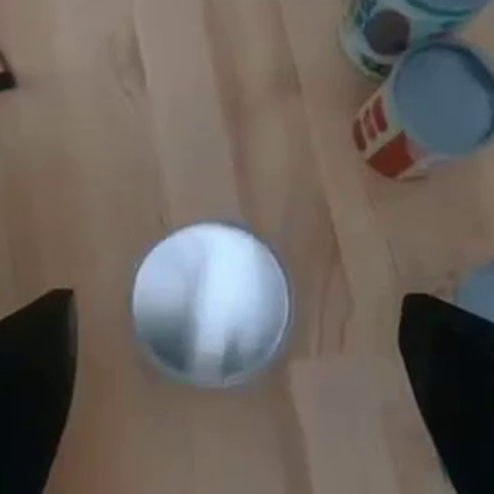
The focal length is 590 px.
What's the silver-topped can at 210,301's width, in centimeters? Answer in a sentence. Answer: From the image, the width of the silver-topped can at 210,301 is estimated at 6.4 cm.
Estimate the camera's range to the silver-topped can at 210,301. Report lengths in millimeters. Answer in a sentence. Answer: The estimated depth of the silver-topped can at 210,301 from the camera is 239 mm.
